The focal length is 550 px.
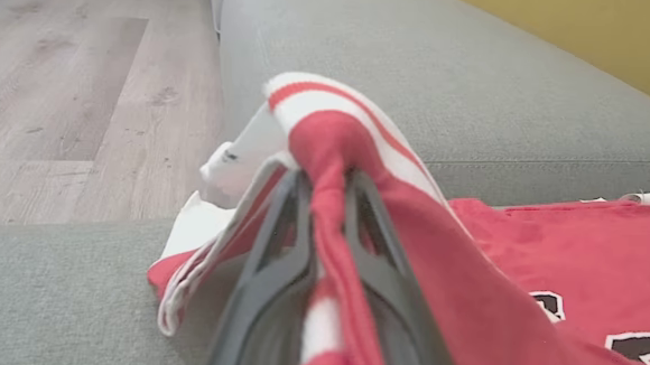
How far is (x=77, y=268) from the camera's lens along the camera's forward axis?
0.28 metres

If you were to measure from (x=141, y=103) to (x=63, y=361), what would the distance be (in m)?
1.24

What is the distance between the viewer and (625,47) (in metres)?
0.85

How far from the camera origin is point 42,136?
3.842 feet

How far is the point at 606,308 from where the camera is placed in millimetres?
271

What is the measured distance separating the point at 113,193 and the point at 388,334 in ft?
3.34

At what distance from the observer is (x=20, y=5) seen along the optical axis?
209.5 cm

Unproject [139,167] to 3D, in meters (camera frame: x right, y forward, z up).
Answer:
(-0.373, 1.098, 0.031)

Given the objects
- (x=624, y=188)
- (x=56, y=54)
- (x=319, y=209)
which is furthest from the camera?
(x=56, y=54)

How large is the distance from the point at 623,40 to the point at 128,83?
120.4cm

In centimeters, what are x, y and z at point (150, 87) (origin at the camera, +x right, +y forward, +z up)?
(-47.7, 148.0, 26.0)

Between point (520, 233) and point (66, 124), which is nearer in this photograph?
point (520, 233)

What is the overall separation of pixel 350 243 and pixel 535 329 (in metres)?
0.08

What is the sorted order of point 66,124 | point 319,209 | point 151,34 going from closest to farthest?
point 319,209 < point 66,124 < point 151,34

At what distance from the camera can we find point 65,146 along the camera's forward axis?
1148mm

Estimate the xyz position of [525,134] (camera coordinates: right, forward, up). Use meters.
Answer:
(0.208, 0.567, 0.050)

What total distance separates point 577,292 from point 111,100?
130.6cm

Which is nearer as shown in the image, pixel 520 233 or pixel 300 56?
pixel 520 233

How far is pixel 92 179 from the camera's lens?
1.04m

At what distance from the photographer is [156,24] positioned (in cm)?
203.9

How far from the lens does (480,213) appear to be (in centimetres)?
36.1

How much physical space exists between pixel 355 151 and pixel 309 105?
1.3 cm
